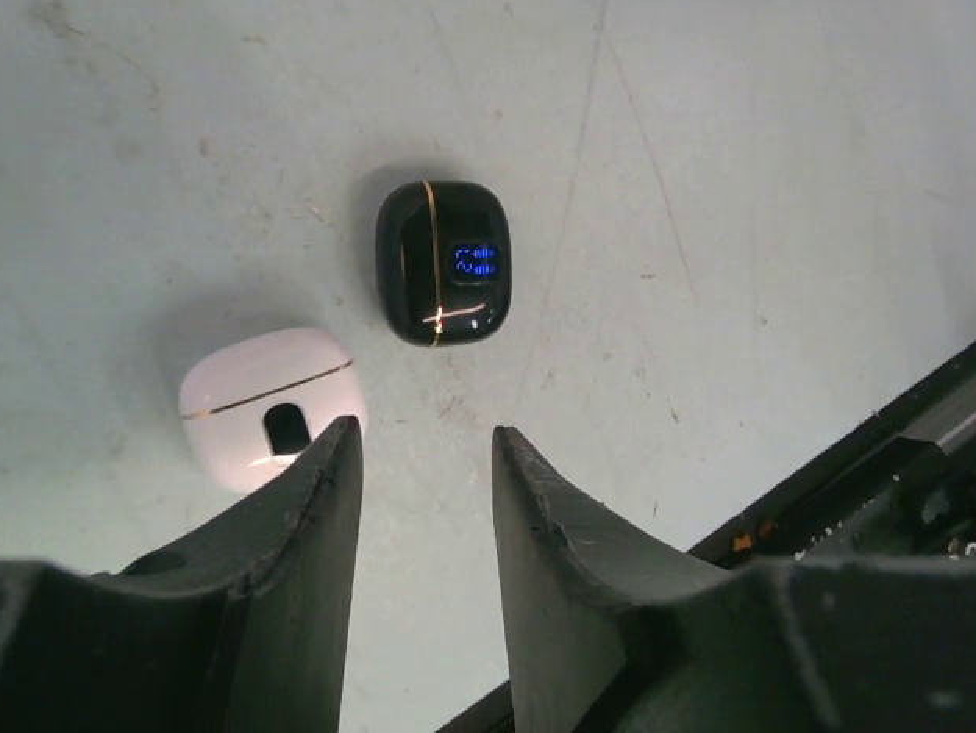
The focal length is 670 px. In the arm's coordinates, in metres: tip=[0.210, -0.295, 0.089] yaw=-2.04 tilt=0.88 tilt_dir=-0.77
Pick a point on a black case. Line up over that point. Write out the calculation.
Black case: pixel (441, 263)
Going straight down, the gripper lands at: (355, 407)
Offset right in the image ≈ 0.027 m
Offset up in the image ≈ 0.045 m
Image right, in the arm's axes = (cos(yaw), sin(yaw)) = (cos(-2.04), sin(-2.04)) = (-0.452, -0.892)
Image up, in the arm's axes = (-sin(yaw), cos(yaw)) = (0.892, -0.452)
Move = offset right × image right + offset up × image up = 0.027 × (-0.452, -0.892) + 0.045 × (0.892, -0.452) = (0.028, -0.044) m
Goal = tip + move = (0.210, -0.295) + (0.028, -0.044) = (0.238, -0.339) m
Distance to move = √(0.028² + (-0.044)²) = 0.052 m
Already lined up (within 0.02 m)? 0.052 ≥ 0.02, so no
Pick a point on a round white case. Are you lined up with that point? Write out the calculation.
Round white case: pixel (270, 407)
Going straight down, the gripper lands at: (355, 407)
Offset right in the image ≈ -0.026 m
Offset up in the image ≈ 0.002 m
Image right, in the arm's axes = (cos(yaw), sin(yaw)) = (cos(-2.04), sin(-2.04)) = (-0.452, -0.892)
Image up, in the arm's axes = (-sin(yaw), cos(yaw)) = (0.892, -0.452)
Move = offset right × image right + offset up × image up = -0.026 × (-0.452, -0.892) + 0.002 × (0.892, -0.452) = (0.014, 0.022) m
Goal = tip + move = (0.210, -0.295) + (0.014, 0.022) = (0.224, -0.273) m
Distance to move = √(0.014² + 0.022²) = 0.026 m
Lined up (within 0.02 m)? 0.026 ≥ 0.02, so no
